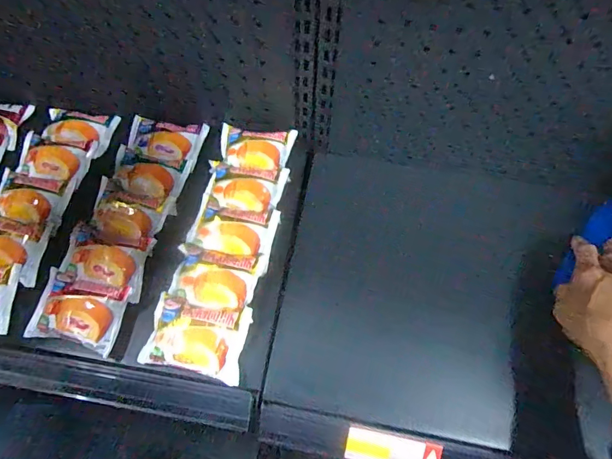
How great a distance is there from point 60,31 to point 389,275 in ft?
1.73

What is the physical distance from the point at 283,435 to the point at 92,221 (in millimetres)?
329

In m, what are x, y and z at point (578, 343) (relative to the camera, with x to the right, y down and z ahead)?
(0.255, 0.107, 0.406)

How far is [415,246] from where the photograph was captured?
1.725 feet

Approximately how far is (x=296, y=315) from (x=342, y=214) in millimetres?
141

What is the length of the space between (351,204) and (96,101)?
0.39 m

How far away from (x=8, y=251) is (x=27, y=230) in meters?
0.03

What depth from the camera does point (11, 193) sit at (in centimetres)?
49.5

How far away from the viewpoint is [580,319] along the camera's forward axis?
0.41 meters

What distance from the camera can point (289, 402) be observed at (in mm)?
456

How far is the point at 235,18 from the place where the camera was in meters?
0.51

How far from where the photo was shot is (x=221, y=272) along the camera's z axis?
0.46m

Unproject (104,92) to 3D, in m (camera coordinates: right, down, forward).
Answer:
(-0.285, -0.194, 0.572)

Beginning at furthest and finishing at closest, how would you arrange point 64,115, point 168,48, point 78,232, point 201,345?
point 64,115 > point 168,48 > point 78,232 > point 201,345

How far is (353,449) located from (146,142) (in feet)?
1.51

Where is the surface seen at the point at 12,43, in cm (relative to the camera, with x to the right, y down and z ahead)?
(-39.6, -24.9, 53.9)

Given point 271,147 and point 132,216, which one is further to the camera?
point 271,147

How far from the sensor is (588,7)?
0.46 m

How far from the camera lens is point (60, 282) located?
0.45 meters

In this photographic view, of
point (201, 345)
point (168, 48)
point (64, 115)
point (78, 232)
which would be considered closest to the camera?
point (201, 345)

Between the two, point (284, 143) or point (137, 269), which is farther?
point (284, 143)

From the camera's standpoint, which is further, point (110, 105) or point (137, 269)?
point (110, 105)

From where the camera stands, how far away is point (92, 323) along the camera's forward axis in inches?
17.02
